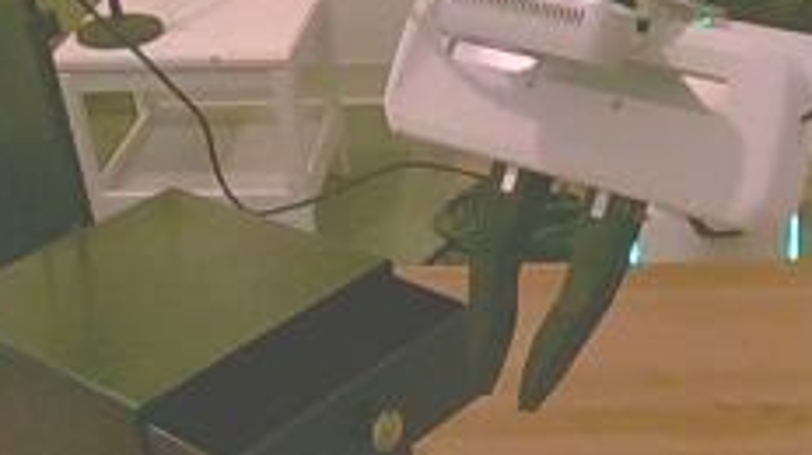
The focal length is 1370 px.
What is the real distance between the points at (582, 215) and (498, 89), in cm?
7.0
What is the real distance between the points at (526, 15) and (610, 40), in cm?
4.3
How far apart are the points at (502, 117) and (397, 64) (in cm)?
6.4
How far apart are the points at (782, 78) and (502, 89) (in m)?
0.13
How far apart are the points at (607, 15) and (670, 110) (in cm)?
4.7
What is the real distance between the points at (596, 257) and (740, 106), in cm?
8.6
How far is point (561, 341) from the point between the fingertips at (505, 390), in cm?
4.1
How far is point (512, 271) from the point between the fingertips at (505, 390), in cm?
5.3
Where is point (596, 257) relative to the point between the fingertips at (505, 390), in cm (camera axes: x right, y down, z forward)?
3.8, -5.6, -3.2
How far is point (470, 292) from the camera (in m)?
0.60
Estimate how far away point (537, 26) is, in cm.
58.6
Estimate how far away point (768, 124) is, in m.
0.53
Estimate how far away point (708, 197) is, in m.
0.54
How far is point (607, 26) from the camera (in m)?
0.56
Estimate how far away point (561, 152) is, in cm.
57.4
